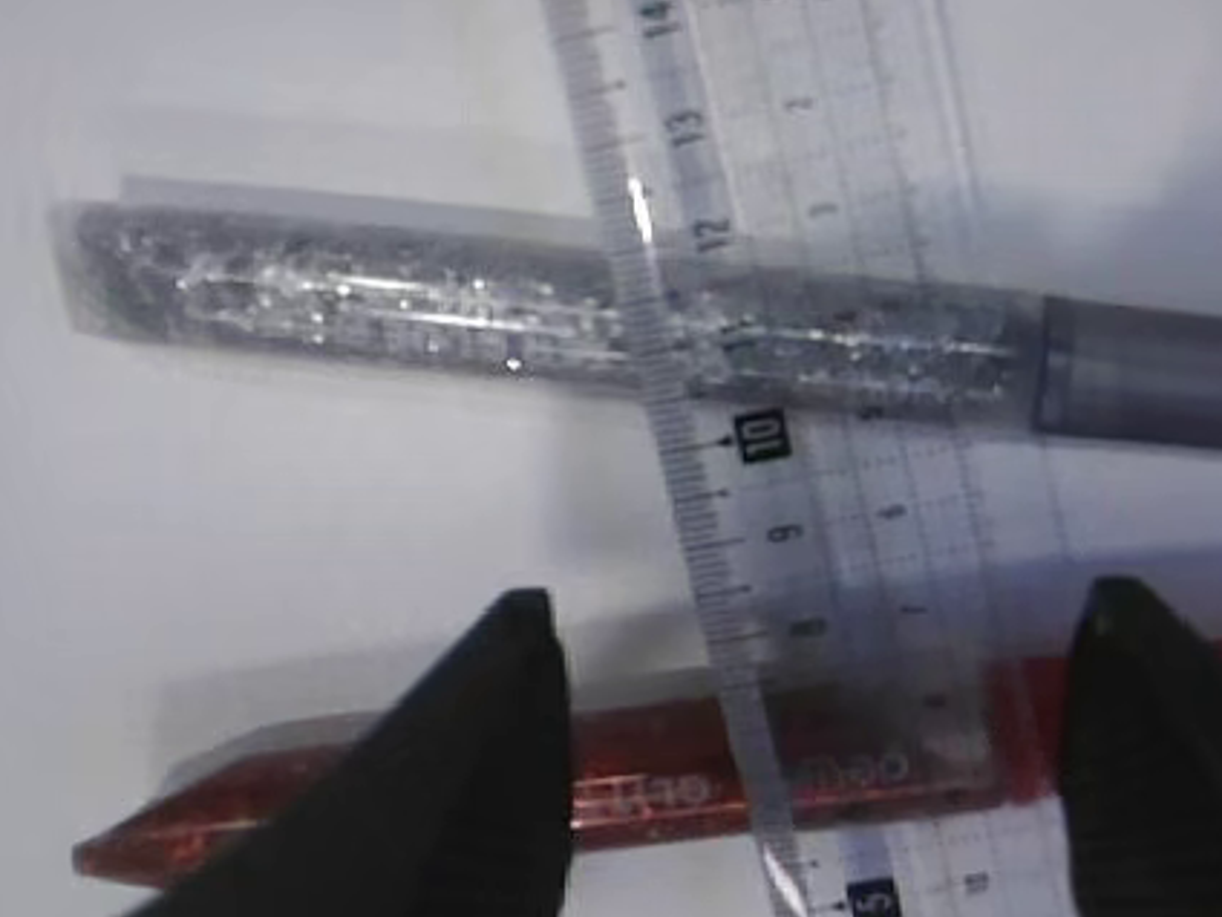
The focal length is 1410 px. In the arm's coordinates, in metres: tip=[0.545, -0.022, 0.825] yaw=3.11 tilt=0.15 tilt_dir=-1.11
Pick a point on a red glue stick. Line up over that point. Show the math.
Red glue stick: at (675, 771)
Where the gripper would land: (817, 519)
Offset right in the image ≈ -0.014 m
Offset up in the image ≈ -0.026 m
Image right, in the arm's axes = (cos(yaw), sin(yaw)) = (cos(3.11), sin(3.11)) = (-1.000, 0.032)
Image up, in the arm's axes = (-sin(yaw), cos(yaw)) = (-0.032, -1.000)
Move = offset right × image right + offset up × image up = -0.014 × (-1.000, 0.032) + (-0.026) × (-0.032, -1.000) = (0.015, 0.026) m
New position = tip + move = (0.545, -0.022) + (0.015, 0.026) = (0.560, 0.004) m
Distance to move = √(0.015² + 0.026²) = 0.030 m
Lined up before moving (within 0.02 m)? 0.030 ≥ 0.02, so no
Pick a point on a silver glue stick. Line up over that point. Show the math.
Silver glue stick: at (704, 327)
Where the gripper would land: (817, 519)
Offset right in the image ≈ -0.012 m
Offset up in the image ≈ 0.020 m
Image right, in the arm's axes = (cos(yaw), sin(yaw)) = (cos(3.11), sin(3.11)) = (-1.000, 0.032)
Image up, in the arm's axes = (-sin(yaw), cos(yaw)) = (-0.032, -1.000)
Move = offset right × image right + offset up × image up = -0.012 × (-1.000, 0.032) + 0.020 × (-0.032, -1.000) = (0.011, -0.020) m
New position = tip + move = (0.545, -0.022) + (0.011, -0.020) = (0.556, -0.042) m
Distance to move = √(0.011² + (-0.020)²) = 0.023 m
Lined up before moving (within 0.02 m)? 0.023 ≥ 0.02, so no
